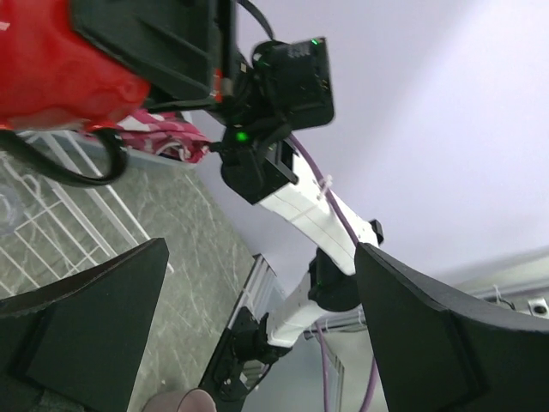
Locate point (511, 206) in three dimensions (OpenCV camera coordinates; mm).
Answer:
(547, -4, 762)

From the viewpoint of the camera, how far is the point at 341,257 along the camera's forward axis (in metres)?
0.432

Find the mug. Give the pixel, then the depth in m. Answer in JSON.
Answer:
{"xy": [60, 77], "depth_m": 0.135}

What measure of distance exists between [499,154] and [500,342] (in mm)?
801

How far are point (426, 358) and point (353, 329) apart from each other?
3.161 feet

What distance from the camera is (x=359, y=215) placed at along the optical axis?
33.31 inches

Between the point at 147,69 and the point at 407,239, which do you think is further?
the point at 407,239

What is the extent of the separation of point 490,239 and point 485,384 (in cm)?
90.4

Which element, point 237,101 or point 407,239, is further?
point 407,239

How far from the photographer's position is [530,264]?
0.835 metres

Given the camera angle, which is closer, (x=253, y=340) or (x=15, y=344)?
(x=15, y=344)

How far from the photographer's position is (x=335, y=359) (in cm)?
117.8

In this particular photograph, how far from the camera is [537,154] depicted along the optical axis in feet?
2.273

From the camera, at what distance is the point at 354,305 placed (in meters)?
0.480

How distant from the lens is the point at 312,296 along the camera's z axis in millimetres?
498

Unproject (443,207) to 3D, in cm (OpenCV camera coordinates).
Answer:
(40.3, -0.2, 79.4)

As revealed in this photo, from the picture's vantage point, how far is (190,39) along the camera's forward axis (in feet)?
0.633

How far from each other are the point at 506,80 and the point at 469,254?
1.394ft
